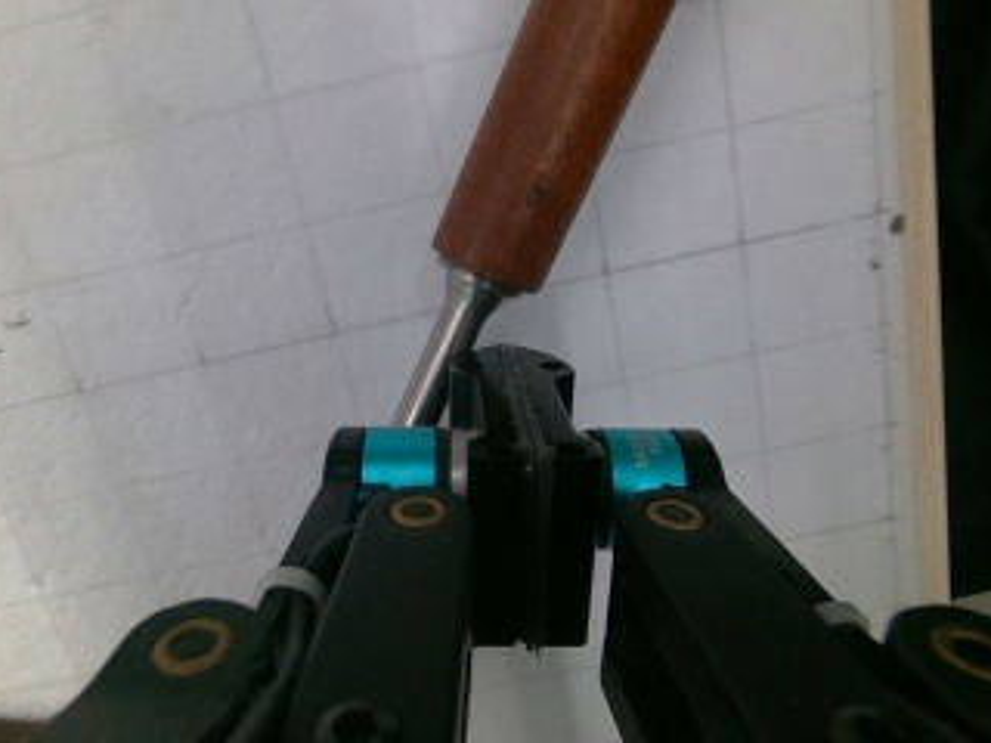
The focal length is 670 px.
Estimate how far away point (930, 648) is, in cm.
4.8
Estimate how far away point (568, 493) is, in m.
0.067
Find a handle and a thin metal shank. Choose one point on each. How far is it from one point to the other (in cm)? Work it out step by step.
Handle: pixel (586, 38), depth ≈ 8.3 cm
Thin metal shank: pixel (475, 298), depth ≈ 9.8 cm
Offset in the image plane ≈ 3.4 cm
Depth offset = 9.8 − 8.3 = 1.5 cm
Total distance = √(offset in the image plane² + depth offset²) = √(3.4² + 1.5²) = 3.7 cm
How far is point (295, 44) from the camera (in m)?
0.106
